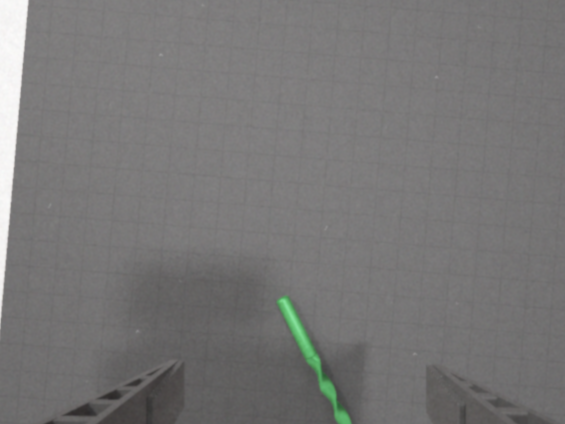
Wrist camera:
measured depth of the surface at x=347, y=422: 20.9 centimeters
depth at the surface at x=374, y=339: 21.5 centimeters
depth at the surface at x=141, y=222: 21.9 centimeters
the surface at x=296, y=193 camera depth: 21.7 centimeters
d(the surface at x=200, y=198, the surface at x=141, y=222): 3.6 centimeters
